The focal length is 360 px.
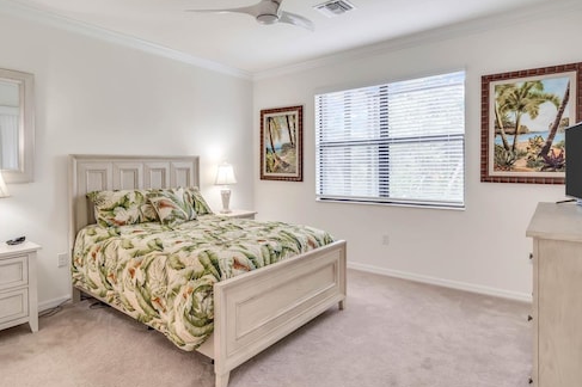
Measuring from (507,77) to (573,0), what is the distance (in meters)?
0.71

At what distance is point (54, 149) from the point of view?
3.12 m

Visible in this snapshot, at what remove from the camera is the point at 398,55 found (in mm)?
4069

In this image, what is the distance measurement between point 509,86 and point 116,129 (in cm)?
384

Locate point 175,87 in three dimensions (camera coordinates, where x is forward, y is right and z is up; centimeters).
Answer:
(420, -141, 128)

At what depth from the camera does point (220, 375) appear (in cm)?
209

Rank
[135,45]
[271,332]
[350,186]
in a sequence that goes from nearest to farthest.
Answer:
[271,332] → [135,45] → [350,186]

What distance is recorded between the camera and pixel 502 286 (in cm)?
368

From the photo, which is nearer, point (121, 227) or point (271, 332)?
point (271, 332)

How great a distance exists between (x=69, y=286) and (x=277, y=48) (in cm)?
332

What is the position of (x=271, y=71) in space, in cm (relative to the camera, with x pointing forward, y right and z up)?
(509, -29, 176)

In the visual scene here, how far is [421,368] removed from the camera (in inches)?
95.7

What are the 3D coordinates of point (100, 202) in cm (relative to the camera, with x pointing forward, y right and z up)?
(320, -175, -8)

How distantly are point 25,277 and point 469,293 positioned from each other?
12.8ft

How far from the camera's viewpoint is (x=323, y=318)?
312 cm

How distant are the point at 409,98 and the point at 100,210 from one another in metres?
3.38

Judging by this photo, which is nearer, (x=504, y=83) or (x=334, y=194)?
(x=504, y=83)

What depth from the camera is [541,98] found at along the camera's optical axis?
3.34 meters

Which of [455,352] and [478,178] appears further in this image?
[478,178]

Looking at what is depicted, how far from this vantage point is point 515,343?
2788 mm

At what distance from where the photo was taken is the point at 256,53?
4302mm

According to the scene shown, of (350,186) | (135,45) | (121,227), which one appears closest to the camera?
(121,227)

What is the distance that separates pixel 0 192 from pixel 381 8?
11.2 ft
